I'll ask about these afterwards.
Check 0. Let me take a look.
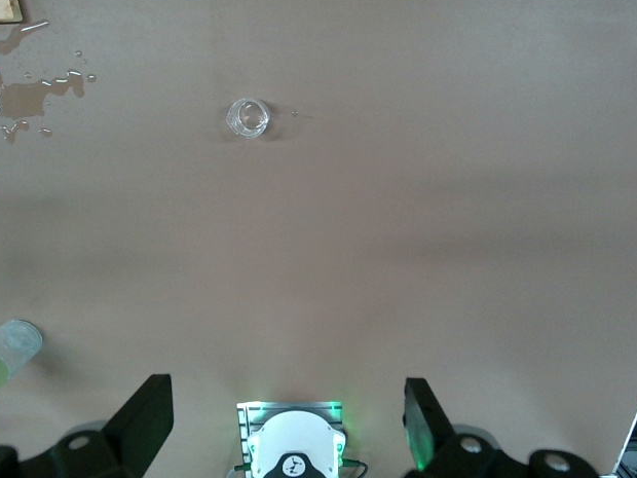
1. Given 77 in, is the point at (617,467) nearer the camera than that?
yes
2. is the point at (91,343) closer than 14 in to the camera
no
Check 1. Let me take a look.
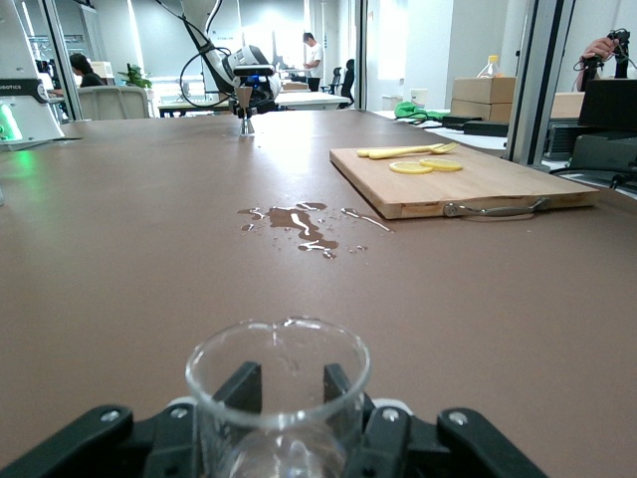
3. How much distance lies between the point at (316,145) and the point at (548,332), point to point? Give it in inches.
27.1
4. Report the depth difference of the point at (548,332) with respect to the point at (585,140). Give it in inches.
-12.5
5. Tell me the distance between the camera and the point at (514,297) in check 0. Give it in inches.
26.5
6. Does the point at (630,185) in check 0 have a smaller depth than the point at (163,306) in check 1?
no
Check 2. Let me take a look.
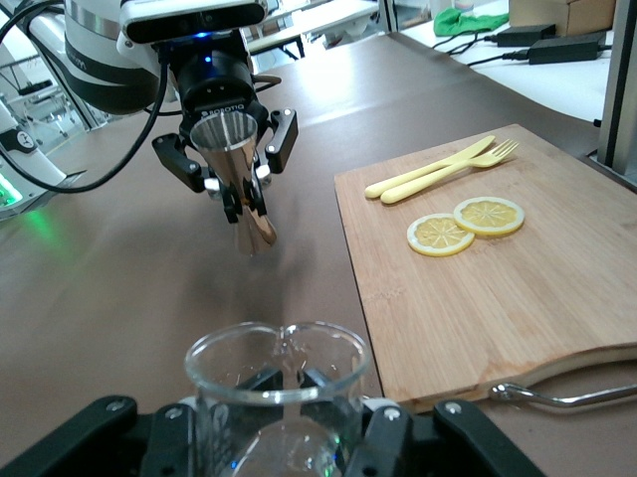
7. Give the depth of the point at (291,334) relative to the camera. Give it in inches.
6.6
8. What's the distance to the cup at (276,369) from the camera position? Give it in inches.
5.8
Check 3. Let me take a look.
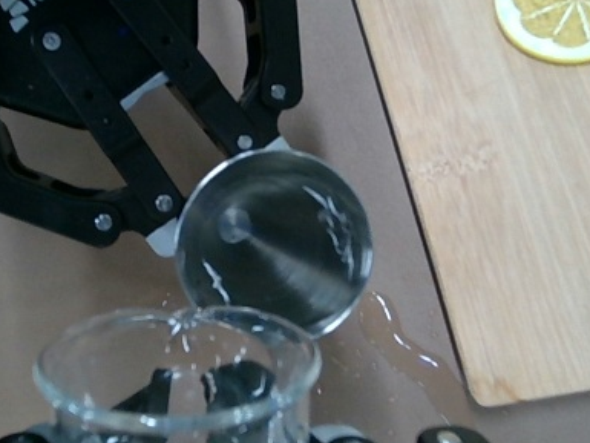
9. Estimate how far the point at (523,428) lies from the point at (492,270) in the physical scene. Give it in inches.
2.5
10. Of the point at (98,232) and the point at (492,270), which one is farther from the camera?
point at (492,270)
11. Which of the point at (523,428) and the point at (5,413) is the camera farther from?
point at (5,413)
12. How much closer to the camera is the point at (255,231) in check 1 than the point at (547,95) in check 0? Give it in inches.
7.3
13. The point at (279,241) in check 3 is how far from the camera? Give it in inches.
6.5
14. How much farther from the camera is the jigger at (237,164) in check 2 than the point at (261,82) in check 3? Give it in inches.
3.5
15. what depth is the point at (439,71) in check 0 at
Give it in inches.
21.2
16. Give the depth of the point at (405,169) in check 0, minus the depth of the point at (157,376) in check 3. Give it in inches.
17.5
